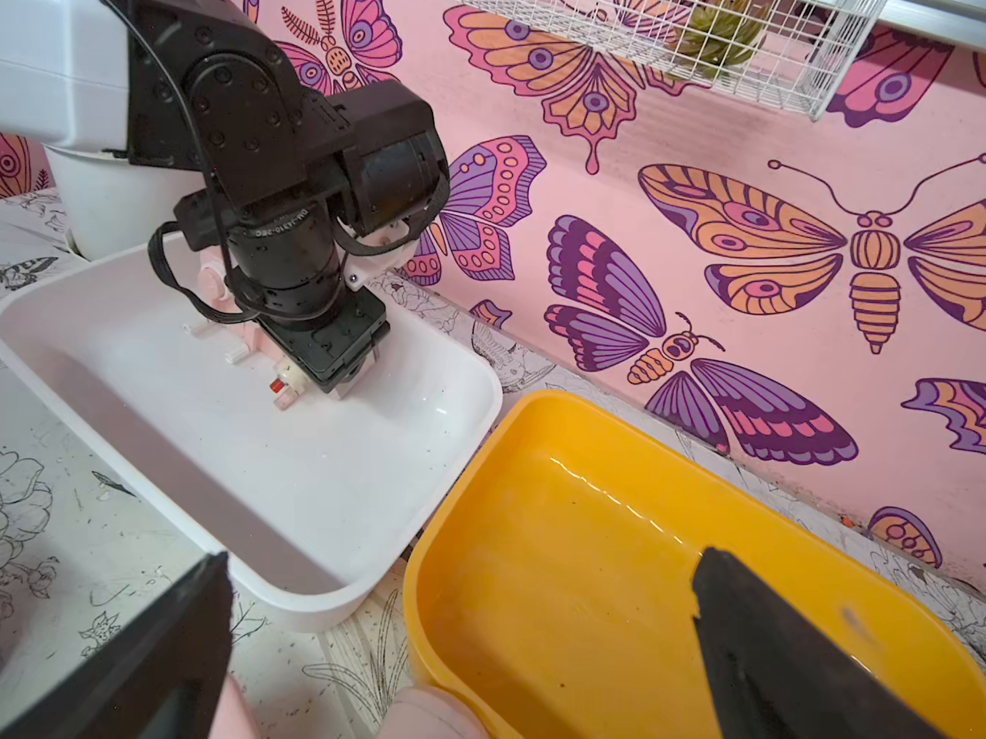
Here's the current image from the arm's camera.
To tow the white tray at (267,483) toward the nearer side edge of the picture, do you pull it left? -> Yes.
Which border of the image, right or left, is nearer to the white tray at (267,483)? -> Left.
